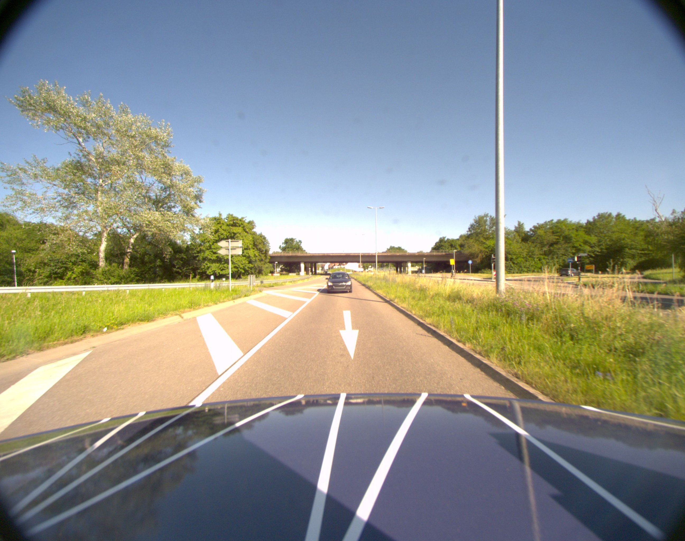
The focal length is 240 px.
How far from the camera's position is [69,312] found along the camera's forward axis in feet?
25.8

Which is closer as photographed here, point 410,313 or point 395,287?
point 410,313

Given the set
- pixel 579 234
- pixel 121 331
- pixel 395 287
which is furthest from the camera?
pixel 579 234

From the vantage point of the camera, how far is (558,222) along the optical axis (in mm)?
63390

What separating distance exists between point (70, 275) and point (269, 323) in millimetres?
38387

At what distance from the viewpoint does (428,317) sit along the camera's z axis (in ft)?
22.5

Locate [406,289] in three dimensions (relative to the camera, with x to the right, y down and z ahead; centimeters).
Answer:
(348, 93, 1340)

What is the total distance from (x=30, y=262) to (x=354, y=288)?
3856 centimetres

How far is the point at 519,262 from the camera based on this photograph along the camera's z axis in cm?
5936

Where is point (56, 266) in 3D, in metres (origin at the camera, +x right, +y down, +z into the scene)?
(-33.95, -0.81, 28.40)

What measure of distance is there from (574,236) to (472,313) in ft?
239

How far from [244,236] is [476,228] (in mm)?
63885

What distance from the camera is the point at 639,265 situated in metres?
60.7

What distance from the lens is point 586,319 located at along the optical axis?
3952 millimetres

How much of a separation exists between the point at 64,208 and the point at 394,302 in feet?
100

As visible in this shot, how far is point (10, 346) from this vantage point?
4734mm

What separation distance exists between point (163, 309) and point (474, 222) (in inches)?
2931

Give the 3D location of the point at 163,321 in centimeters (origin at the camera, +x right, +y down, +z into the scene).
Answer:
(-589, 159, 785)

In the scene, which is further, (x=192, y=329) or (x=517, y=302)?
(x=192, y=329)

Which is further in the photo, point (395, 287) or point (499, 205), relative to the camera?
point (395, 287)

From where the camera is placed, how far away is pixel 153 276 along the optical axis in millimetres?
37023

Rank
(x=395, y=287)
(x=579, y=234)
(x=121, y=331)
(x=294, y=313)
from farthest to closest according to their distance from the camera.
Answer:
(x=579, y=234)
(x=395, y=287)
(x=294, y=313)
(x=121, y=331)

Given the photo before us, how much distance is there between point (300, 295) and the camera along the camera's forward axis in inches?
659
